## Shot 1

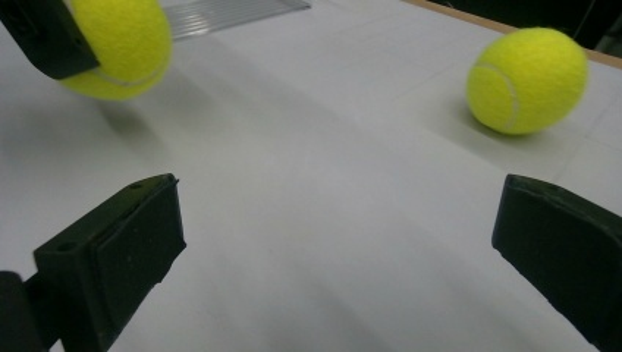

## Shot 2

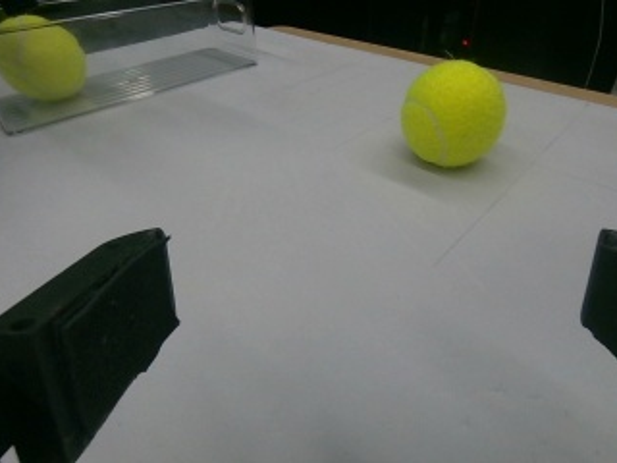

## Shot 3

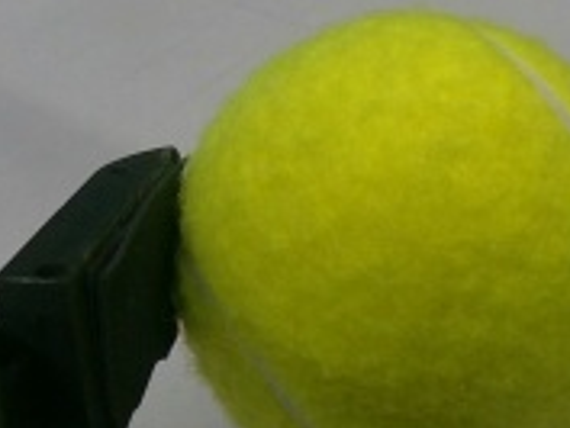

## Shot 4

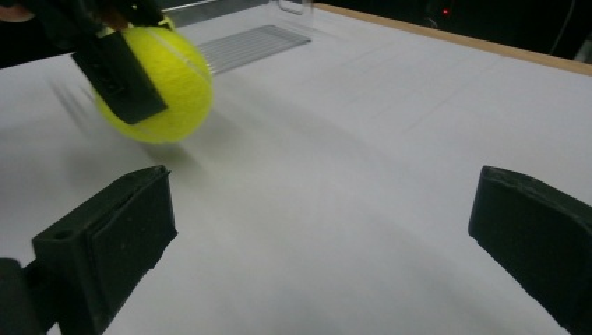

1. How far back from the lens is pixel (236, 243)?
0.167 m
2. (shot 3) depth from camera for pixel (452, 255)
0.060 m
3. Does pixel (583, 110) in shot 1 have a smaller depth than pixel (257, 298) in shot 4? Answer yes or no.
no
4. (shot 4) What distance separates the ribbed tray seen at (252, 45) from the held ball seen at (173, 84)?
0.248 m
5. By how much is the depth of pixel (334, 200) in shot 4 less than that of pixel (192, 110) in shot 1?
0.038 m
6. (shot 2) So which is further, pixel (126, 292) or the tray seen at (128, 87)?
the tray seen at (128, 87)
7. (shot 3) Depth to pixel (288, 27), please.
0.292 m
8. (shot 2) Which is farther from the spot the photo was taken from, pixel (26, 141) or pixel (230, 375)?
pixel (26, 141)
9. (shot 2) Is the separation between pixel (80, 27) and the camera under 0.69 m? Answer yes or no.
yes
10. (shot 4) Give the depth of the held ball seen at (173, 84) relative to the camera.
0.159 m
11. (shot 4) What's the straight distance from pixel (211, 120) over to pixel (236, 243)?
0.130 m
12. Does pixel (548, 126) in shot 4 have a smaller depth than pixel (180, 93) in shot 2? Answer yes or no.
yes
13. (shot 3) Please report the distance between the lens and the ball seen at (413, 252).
0.061 m
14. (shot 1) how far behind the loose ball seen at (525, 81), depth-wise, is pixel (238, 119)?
0.040 m
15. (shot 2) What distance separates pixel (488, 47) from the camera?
1.638 m
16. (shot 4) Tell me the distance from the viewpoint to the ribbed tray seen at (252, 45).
0.381 m
